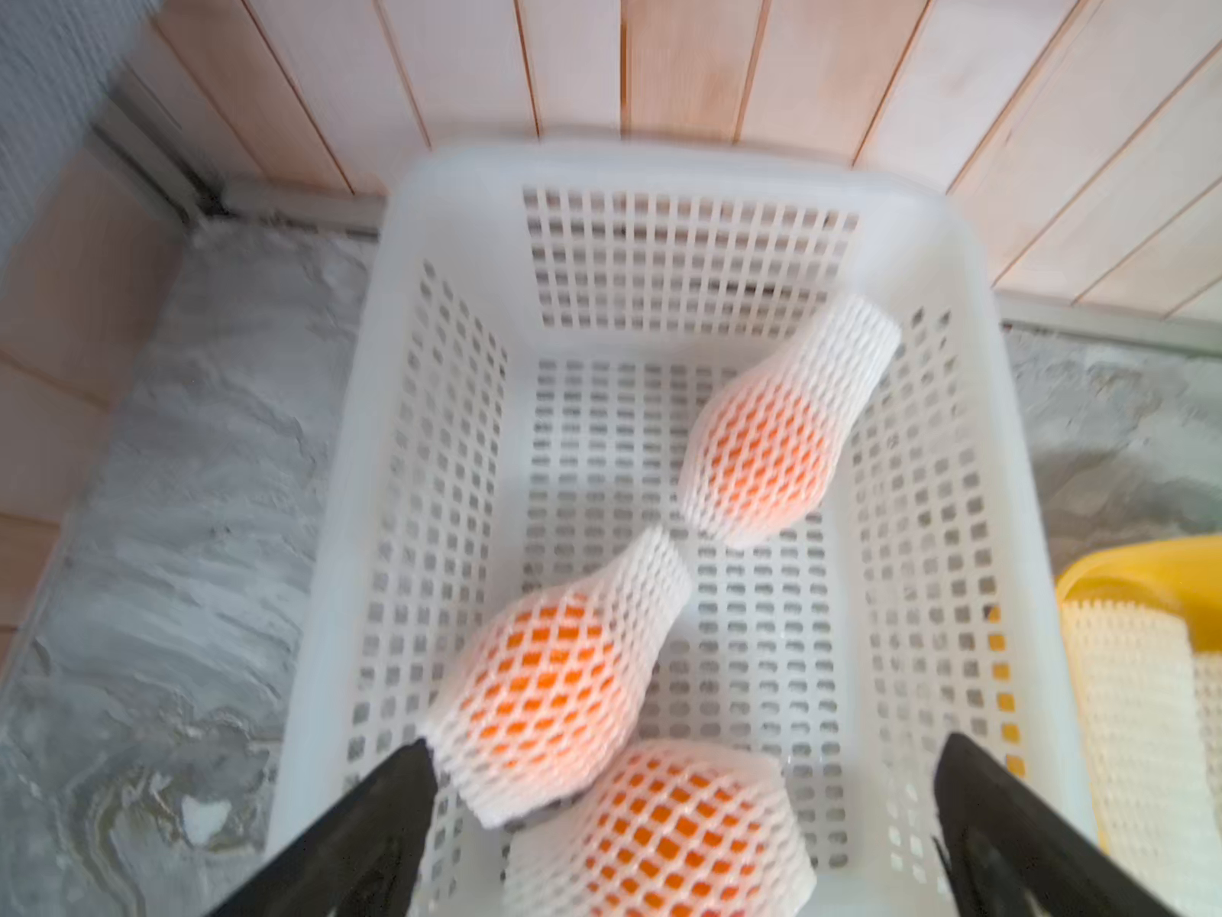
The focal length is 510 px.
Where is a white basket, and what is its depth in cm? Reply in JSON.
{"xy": [590, 278], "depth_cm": 26.0}
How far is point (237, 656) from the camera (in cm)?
25.7
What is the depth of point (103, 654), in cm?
25.1
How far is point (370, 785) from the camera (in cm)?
8.0
